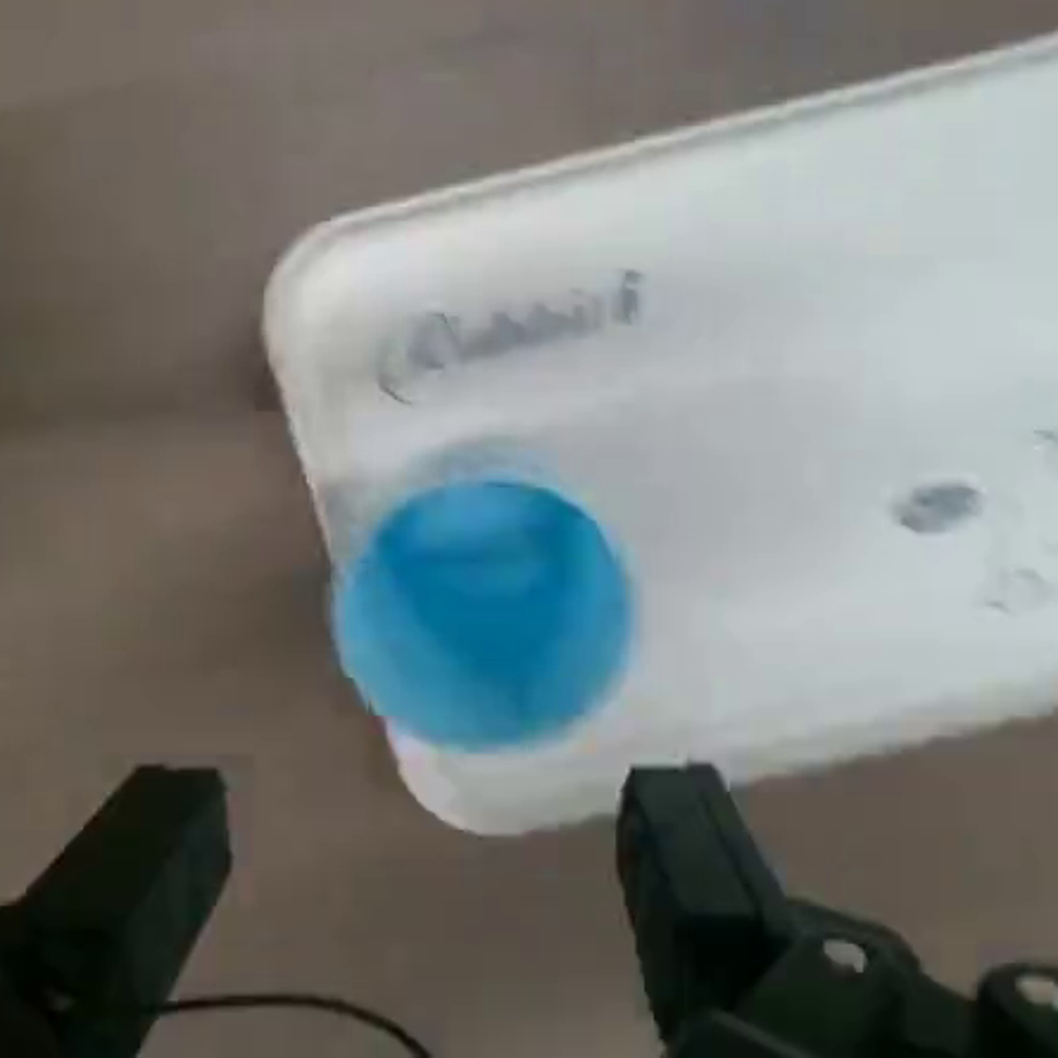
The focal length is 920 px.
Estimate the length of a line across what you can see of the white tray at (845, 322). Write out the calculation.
Real size ~ 22.8 cm
Edge pixels: (735, 119), (894, 743)
Apparent size = sqrt((894 - 735)**2 + (743 - 119)**2) = 644 px
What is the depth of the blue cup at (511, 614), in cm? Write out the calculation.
Real size ~ 7.6 cm
Edge pixels: (334, 614), (631, 614)
Apparent size = 631 - 334 = 297 px
Depth = focal length * real size / apparent size = 920 * 7.6 / 297 = 23.5 cm
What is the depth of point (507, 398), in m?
0.299
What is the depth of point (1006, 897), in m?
0.365
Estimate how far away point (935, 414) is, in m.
0.306
